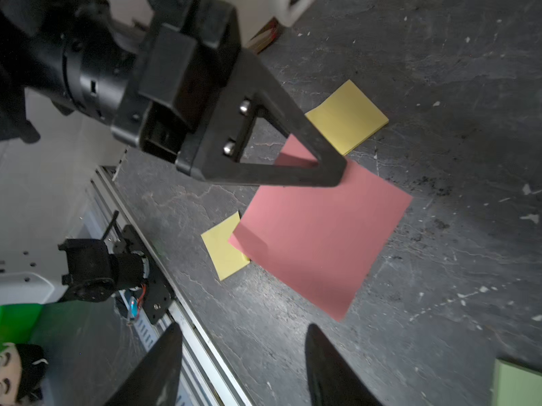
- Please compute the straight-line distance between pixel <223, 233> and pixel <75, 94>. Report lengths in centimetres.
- Approx. 27.0 centimetres
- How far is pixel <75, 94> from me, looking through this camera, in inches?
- Approx. 4.5 inches
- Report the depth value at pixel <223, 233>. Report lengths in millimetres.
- Approx. 363 millimetres
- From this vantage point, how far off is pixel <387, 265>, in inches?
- Approx. 10.8 inches
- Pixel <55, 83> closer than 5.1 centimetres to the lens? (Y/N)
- N
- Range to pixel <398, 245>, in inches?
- Approx. 10.7 inches
